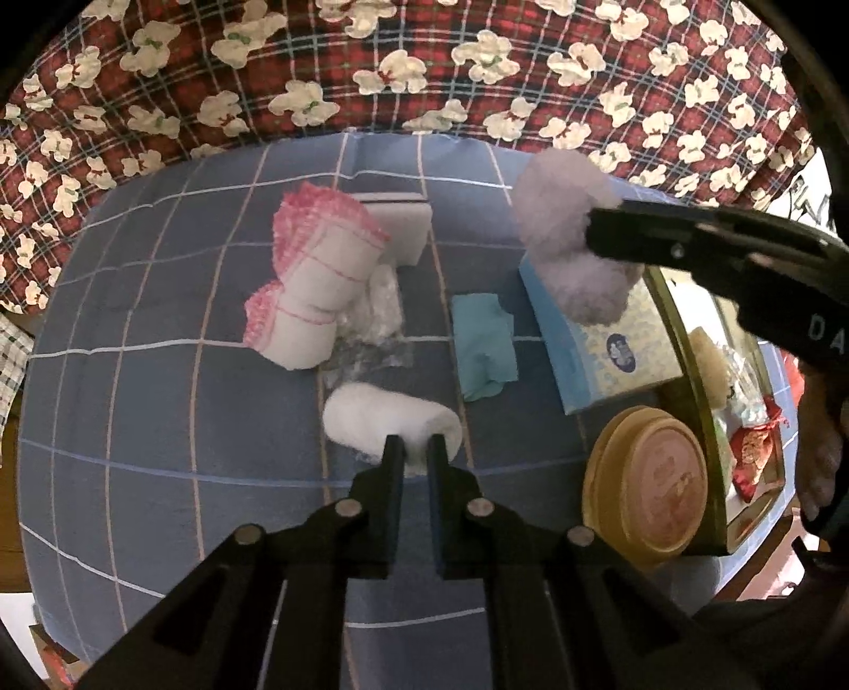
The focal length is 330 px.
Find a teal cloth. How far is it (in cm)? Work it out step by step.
Pixel: (483, 345)
Opposite edges: (479, 293), (490, 397)
Span in pixels = sqrt((490 - 479)**2 + (397 - 293)**2) = 105 px
Physical span ~ 7.2 cm
Depth = focal length * physical span / span in pixels = 330 * 7.2 / 105 = 22.6 cm
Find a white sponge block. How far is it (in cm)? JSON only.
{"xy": [402, 222], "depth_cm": 20.6}
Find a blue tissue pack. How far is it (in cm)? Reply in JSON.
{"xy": [609, 339], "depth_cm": 18.4}
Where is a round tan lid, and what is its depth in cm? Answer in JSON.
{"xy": [646, 480], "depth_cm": 15.1}
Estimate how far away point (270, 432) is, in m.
0.185
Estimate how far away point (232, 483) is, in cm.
16.9
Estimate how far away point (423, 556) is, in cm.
17.1
